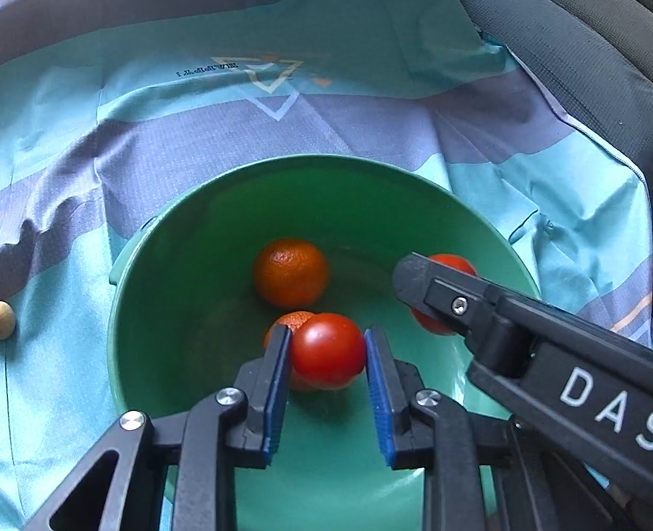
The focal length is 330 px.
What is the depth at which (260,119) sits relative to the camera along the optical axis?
318 mm

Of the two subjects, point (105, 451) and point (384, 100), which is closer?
point (105, 451)

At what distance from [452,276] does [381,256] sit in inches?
4.78

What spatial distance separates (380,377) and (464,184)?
0.323 meters

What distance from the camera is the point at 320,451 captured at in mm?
158

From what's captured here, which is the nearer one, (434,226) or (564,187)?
(434,226)

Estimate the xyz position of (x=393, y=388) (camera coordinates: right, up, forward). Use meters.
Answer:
(0.018, -0.033, 0.081)

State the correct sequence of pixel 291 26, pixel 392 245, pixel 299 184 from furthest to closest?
1. pixel 291 26
2. pixel 392 245
3. pixel 299 184

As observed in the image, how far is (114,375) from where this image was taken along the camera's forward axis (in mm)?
94

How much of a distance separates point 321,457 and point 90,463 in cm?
13.5

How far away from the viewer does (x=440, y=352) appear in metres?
0.196

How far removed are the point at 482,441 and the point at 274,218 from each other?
0.160 meters

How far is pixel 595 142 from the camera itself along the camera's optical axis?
1.150ft

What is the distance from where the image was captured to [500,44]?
444 millimetres

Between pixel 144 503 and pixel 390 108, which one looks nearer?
pixel 144 503

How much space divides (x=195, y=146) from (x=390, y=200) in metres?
0.197

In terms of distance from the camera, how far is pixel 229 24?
394 mm

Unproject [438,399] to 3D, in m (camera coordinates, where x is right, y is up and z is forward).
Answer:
(0.028, -0.035, 0.075)

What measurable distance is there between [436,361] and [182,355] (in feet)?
0.499

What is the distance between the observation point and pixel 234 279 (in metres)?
0.189

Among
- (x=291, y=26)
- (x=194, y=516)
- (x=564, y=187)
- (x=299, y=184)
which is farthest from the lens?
(x=291, y=26)

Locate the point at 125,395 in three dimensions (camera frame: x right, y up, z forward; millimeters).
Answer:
(-71, -46, 92)

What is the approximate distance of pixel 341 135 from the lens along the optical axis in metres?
0.335
